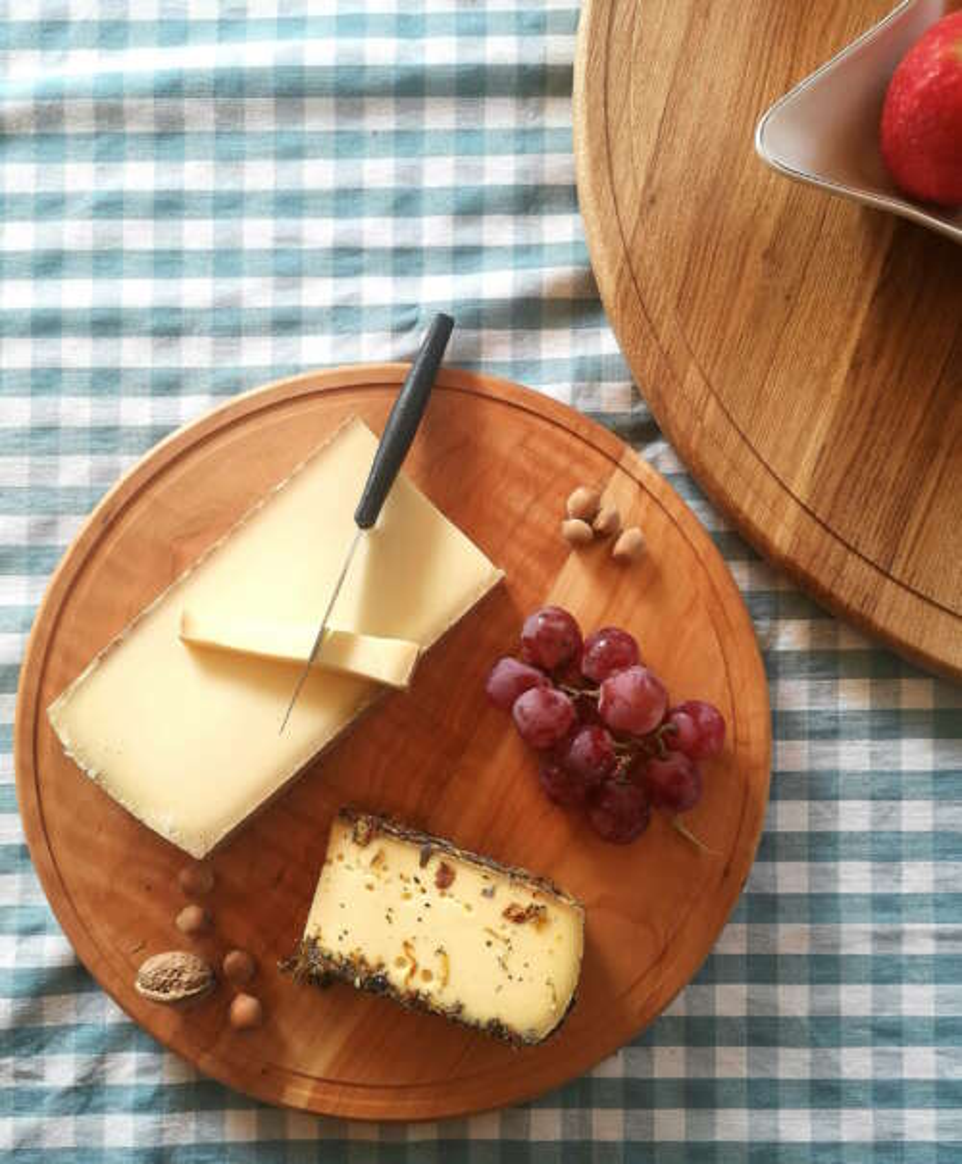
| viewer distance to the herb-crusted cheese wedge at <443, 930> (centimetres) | 71.2 |
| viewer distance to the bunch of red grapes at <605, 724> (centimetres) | 72.6 |
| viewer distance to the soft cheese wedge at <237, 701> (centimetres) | 73.2 |
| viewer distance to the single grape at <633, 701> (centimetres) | 70.3 |
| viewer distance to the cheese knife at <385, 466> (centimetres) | 72.8 |
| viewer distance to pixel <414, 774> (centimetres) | 74.6 |
